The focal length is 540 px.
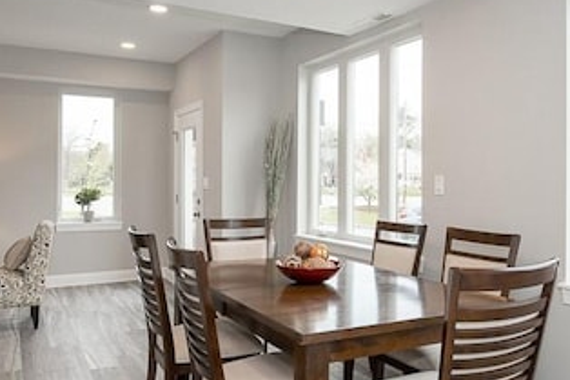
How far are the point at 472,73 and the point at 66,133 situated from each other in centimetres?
521

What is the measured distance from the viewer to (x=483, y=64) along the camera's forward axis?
125 inches

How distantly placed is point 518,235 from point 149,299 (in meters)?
1.90

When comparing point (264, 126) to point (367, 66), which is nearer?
point (367, 66)

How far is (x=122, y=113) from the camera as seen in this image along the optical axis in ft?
23.1

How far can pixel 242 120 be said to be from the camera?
5.42 m

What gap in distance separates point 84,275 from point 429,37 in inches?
202

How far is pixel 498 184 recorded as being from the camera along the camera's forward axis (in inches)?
122

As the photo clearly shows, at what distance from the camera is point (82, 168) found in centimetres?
690

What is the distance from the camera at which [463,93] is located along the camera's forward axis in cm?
333

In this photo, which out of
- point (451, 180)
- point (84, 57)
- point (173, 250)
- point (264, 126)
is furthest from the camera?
point (84, 57)

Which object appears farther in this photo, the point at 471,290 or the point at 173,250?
the point at 173,250

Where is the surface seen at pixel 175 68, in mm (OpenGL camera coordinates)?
(-1369, 1541, -6934)

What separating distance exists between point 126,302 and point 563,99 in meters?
4.71

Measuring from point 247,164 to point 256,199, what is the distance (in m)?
0.36

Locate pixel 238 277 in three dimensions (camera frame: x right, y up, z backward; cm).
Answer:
(-23, -45, -280)

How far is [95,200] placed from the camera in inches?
273

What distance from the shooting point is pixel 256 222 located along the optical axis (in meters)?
3.95

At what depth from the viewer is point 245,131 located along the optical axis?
17.8 ft

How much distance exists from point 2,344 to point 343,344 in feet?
11.9

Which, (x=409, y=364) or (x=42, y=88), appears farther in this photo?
(x=42, y=88)

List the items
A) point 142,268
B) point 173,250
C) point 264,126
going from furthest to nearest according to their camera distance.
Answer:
point 264,126 → point 142,268 → point 173,250

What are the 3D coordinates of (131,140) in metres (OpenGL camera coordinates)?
(-1.95, 0.63, -7.09)
